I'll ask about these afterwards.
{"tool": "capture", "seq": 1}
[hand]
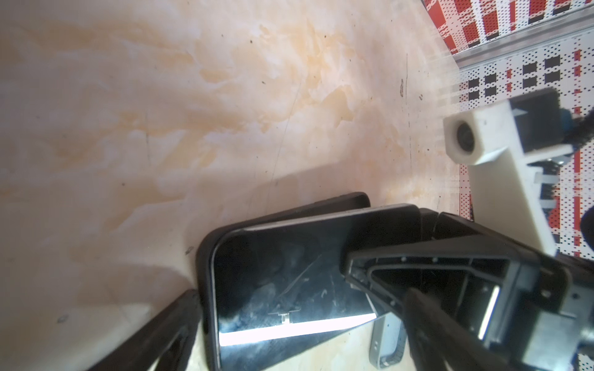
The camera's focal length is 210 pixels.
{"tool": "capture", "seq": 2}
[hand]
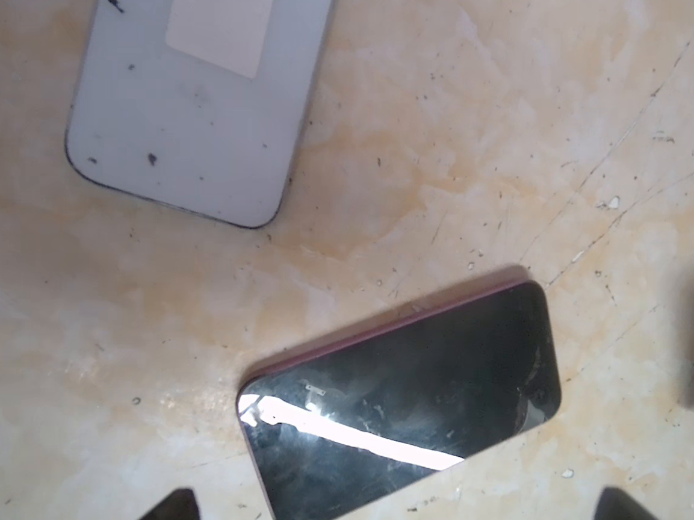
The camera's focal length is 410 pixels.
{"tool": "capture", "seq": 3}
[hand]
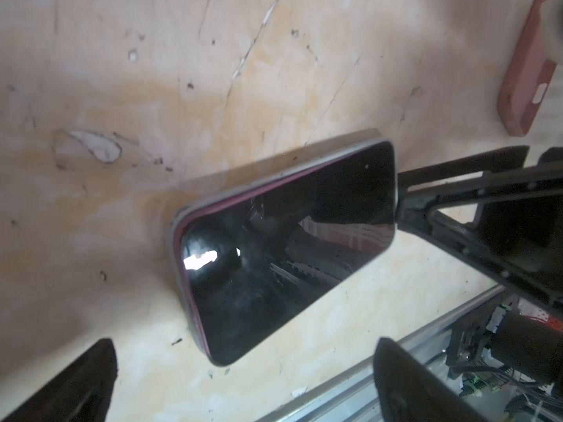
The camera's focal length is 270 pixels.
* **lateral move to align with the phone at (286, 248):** 2 cm right
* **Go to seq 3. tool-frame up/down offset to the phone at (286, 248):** 1 cm up
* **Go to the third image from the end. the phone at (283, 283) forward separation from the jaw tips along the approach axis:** 2 cm
